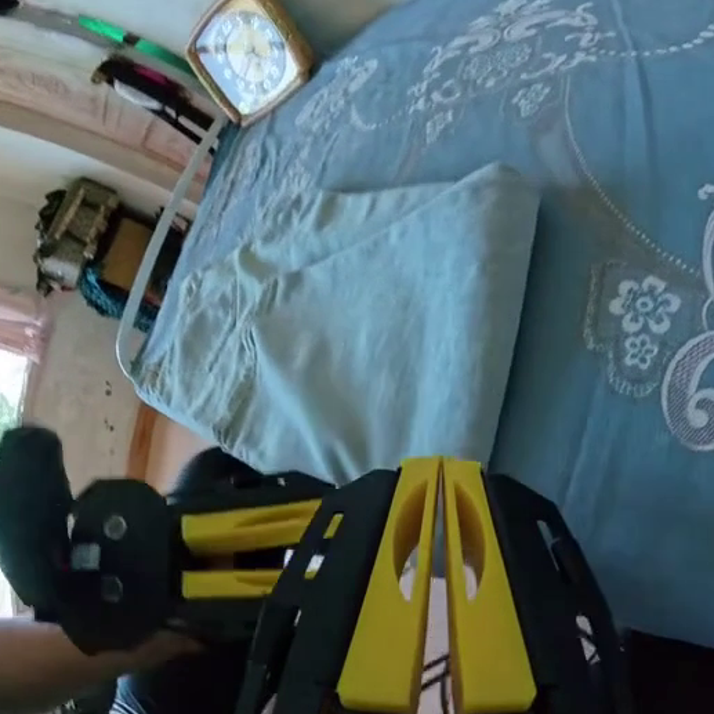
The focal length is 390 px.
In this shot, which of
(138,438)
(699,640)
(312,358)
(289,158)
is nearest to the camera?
(699,640)

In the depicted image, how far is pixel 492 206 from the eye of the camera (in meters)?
0.40

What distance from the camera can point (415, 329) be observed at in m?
0.45

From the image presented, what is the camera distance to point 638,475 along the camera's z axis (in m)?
0.23

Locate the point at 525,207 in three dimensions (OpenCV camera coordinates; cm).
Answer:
(16.9, -17.0, 38.9)

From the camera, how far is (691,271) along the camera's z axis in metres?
0.26

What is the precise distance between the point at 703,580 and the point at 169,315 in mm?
1709

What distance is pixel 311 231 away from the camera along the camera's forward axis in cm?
73.3

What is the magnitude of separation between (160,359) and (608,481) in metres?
1.23

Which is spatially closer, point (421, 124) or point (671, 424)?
point (671, 424)

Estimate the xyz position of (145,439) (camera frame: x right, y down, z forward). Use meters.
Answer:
(-2.571, 0.824, 4.346)

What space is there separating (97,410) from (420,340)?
491.2 cm

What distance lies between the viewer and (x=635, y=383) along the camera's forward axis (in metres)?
0.26

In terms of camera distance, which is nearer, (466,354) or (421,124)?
(466,354)

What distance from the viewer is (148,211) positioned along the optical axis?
3.57m

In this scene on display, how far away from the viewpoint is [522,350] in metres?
0.36

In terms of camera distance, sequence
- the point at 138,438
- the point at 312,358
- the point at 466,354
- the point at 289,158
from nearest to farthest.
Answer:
the point at 466,354, the point at 312,358, the point at 289,158, the point at 138,438

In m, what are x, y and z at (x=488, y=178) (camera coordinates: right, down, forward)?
(0.129, -0.199, 0.395)

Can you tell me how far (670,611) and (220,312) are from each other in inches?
39.65

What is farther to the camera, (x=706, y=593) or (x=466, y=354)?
(x=466, y=354)

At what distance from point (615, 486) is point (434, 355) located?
0.741ft

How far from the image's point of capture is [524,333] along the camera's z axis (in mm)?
364

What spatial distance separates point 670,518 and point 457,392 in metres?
0.23
